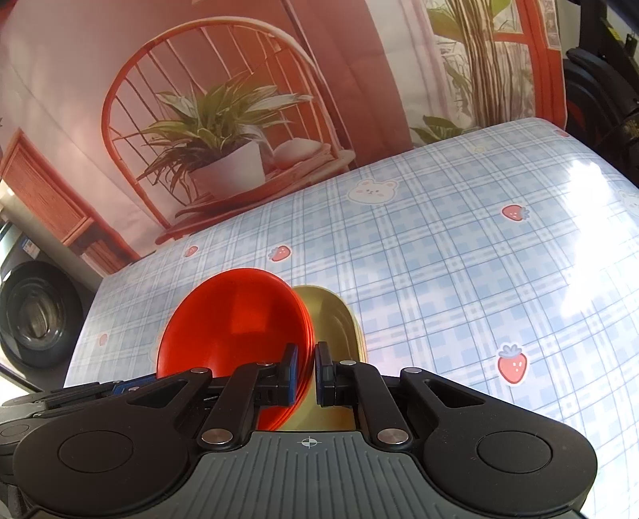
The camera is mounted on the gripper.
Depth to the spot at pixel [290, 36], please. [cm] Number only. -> 34.2
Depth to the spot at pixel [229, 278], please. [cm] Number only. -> 19.3
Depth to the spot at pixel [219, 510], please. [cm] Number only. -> 3.6
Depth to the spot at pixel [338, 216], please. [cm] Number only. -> 36.3
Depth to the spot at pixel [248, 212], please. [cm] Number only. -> 47.3
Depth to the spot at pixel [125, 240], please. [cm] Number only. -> 62.3
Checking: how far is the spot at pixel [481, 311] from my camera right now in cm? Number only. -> 21.7
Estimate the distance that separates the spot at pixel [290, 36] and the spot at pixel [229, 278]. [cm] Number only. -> 39.6
